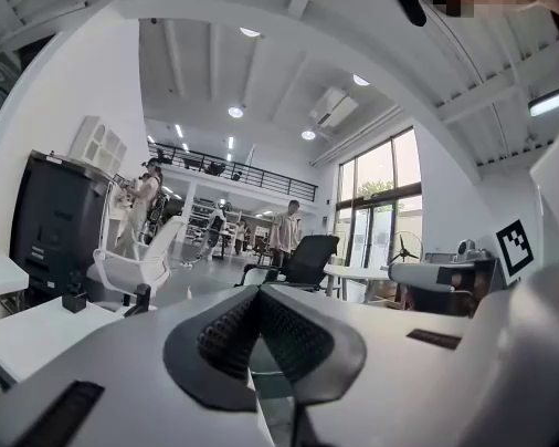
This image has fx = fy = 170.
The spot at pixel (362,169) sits 545.9 centimeters from the camera.
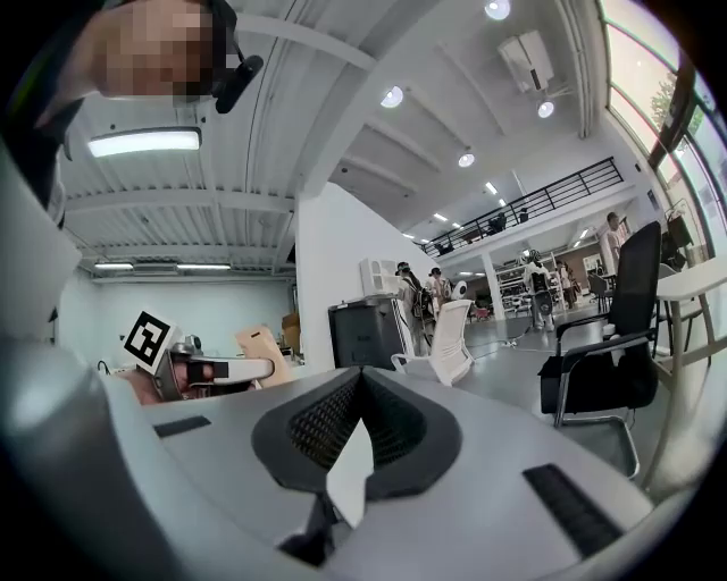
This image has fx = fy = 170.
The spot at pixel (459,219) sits 714.9 centimeters from the camera.
